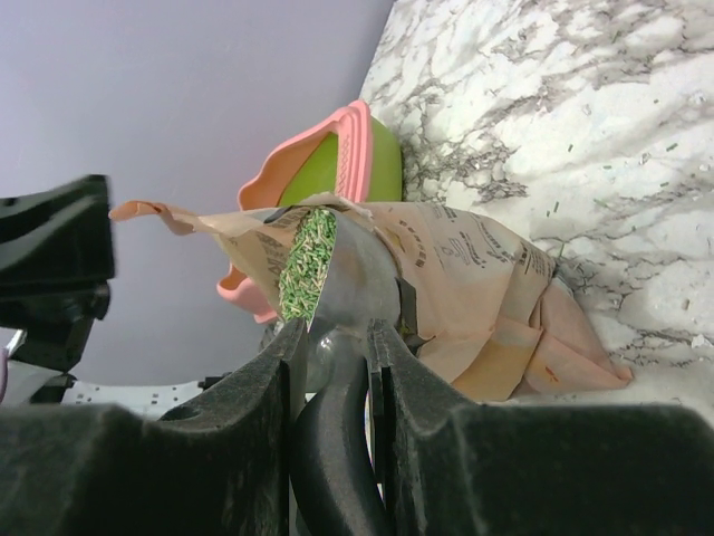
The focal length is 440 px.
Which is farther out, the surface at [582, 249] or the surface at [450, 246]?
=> The surface at [582, 249]
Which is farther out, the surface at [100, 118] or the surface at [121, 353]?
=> The surface at [121, 353]
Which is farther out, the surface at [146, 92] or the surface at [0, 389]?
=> The surface at [146, 92]
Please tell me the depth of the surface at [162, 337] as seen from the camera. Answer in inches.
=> Around 35.3 in
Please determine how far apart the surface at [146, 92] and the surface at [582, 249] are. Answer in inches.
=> Around 29.7 in
